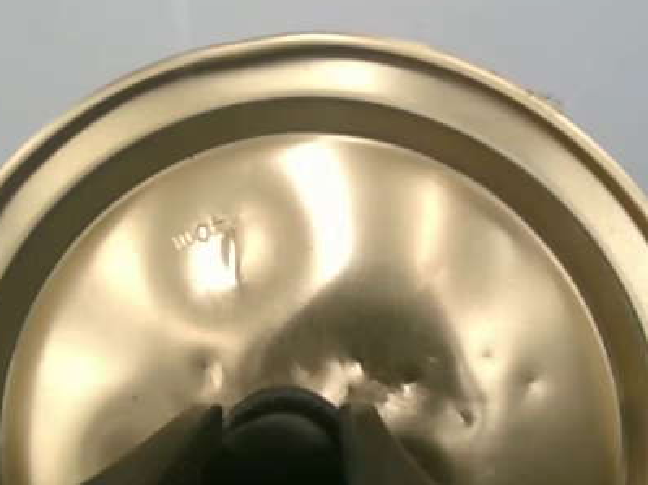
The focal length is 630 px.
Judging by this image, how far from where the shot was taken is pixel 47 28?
0.456 metres

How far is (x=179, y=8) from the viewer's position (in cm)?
45.4

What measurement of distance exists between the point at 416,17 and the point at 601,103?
0.442ft

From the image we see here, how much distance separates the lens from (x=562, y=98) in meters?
0.399

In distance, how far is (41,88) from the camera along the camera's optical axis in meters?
0.450

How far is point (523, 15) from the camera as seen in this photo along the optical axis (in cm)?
41.6

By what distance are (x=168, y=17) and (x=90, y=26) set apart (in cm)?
5.5

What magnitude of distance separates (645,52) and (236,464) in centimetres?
37.8

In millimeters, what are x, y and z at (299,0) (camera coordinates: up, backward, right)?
(166, -445, -16)

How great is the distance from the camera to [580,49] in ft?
1.298

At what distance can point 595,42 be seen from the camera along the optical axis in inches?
15.51

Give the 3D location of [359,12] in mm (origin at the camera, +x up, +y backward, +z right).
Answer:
(157, -437, 25)

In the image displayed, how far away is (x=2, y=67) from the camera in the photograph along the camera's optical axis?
45.3 cm

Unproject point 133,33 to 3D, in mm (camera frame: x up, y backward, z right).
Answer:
(146, -453, -132)

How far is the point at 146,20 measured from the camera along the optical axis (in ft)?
1.492
